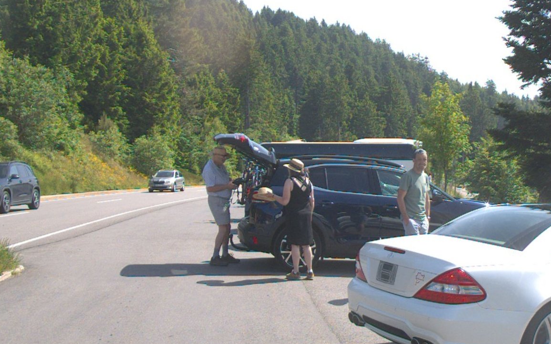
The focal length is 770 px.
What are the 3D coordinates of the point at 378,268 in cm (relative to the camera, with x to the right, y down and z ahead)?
(83, 74, 617)

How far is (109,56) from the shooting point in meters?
77.8

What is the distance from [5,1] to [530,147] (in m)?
48.1

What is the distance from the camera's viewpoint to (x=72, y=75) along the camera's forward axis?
60.7 metres

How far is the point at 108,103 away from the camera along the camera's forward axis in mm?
78202

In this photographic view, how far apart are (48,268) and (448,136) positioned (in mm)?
17722

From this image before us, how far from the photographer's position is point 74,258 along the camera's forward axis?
12.6 m

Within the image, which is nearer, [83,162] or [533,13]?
[533,13]

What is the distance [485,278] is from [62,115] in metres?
49.1

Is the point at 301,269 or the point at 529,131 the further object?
the point at 529,131

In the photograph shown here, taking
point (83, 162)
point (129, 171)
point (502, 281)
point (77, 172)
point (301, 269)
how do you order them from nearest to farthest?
point (502, 281), point (301, 269), point (77, 172), point (83, 162), point (129, 171)

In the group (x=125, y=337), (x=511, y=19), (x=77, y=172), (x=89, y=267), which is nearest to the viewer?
(x=125, y=337)

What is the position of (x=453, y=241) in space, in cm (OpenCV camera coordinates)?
(138, 52, 588)

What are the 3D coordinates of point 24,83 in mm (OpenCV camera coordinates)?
(-16150, -5462, 51017)

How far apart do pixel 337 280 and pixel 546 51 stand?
1200 centimetres

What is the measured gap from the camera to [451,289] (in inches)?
210

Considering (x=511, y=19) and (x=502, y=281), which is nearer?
(x=502, y=281)

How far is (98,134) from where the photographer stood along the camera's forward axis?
66.3 m

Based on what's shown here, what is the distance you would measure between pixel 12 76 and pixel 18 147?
667 cm

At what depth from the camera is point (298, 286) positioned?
990 cm

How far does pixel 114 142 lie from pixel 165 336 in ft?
200

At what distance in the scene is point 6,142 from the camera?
46.5m

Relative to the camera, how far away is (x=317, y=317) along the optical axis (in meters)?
8.04
